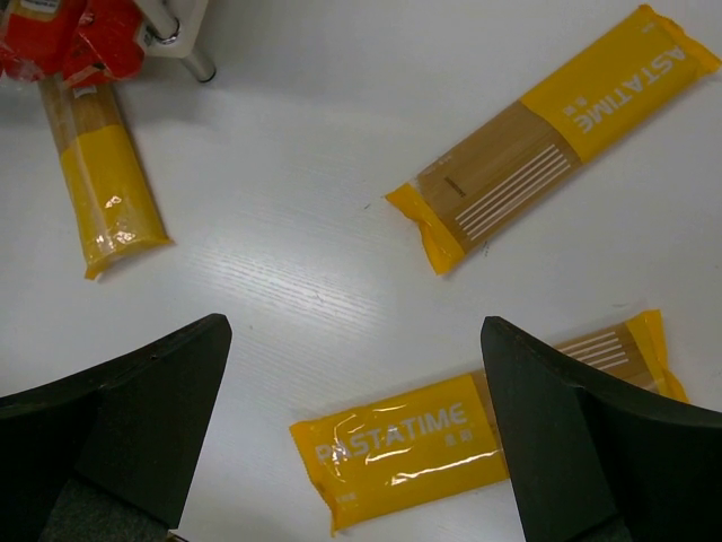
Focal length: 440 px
Input: what sideways move puts the gripper in line with the yellow pack @ (522, 155)? (Unit: meters)
Output: 0.138 m to the right
Input: Forward distance along the gripper's axis, fingertips to the yellow pack @ (522, 155)? (Unit: meters)
Output: 0.247 m
